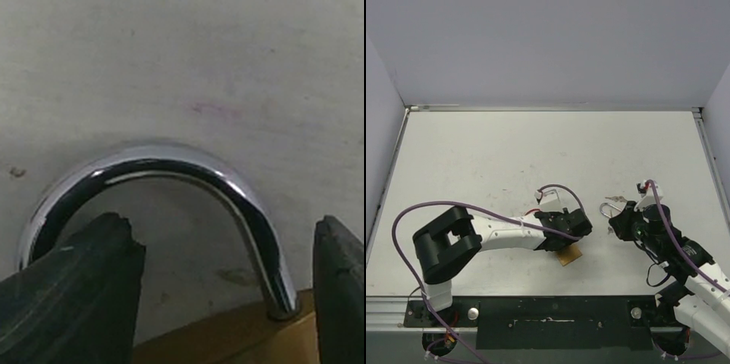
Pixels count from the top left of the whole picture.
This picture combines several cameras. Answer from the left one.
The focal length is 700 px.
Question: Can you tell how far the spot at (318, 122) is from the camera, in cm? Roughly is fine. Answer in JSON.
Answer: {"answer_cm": 15}

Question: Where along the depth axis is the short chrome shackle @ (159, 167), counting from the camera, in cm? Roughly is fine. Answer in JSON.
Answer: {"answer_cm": 15}

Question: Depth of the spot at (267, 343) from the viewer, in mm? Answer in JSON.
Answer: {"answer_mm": 153}

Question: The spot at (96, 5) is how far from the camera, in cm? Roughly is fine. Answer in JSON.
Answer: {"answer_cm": 14}

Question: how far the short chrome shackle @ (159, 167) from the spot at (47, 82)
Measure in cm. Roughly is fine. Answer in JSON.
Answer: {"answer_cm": 3}

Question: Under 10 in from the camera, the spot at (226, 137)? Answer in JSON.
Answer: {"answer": true}

